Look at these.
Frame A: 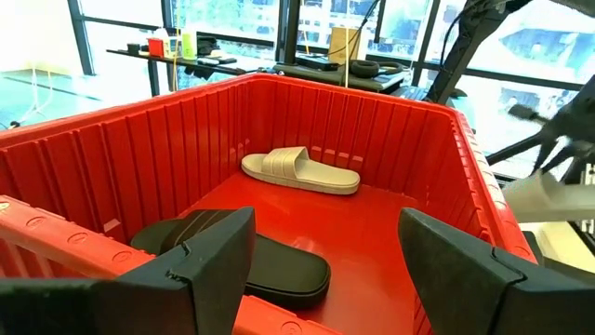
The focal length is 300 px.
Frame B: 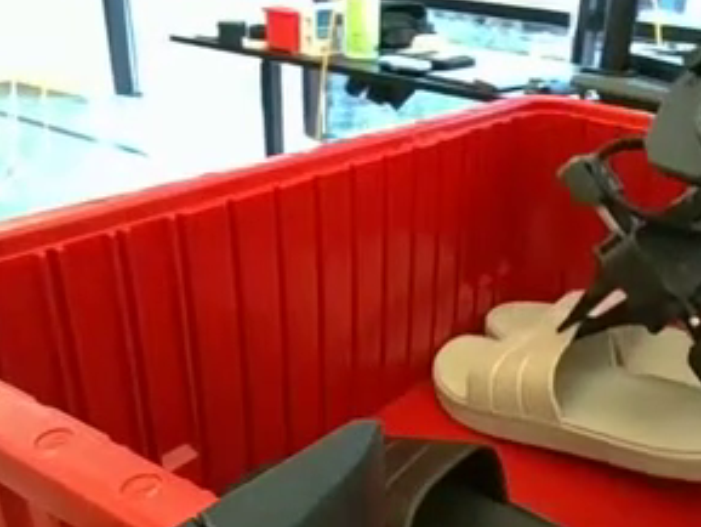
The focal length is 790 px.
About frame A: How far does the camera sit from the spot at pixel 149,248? about 369 millimeters
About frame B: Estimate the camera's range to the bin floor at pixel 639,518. about 447 millimeters
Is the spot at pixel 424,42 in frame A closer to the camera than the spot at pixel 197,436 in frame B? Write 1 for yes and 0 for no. 0
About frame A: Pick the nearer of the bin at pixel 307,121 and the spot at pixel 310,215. the spot at pixel 310,215
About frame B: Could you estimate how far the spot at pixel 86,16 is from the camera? about 5331 millimeters
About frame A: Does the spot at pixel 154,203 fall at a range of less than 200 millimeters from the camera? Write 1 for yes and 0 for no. 0
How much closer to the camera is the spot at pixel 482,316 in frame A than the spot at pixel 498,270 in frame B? 594 millimeters
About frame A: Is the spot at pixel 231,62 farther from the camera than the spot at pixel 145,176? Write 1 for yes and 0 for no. 1
